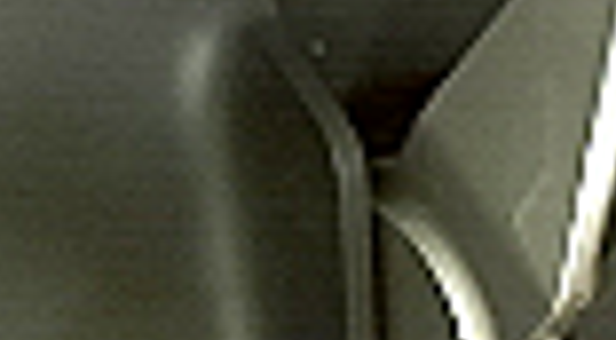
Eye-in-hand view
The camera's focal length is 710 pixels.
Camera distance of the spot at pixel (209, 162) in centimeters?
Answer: 24.0 cm
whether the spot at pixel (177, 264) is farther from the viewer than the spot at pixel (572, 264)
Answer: yes
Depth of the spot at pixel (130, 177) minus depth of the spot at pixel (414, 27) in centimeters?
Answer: -8.0 cm
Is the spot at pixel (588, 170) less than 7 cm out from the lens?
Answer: no
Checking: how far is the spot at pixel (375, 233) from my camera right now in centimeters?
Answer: 22.9 cm
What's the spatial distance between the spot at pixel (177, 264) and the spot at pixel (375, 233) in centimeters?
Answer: 6.6 cm
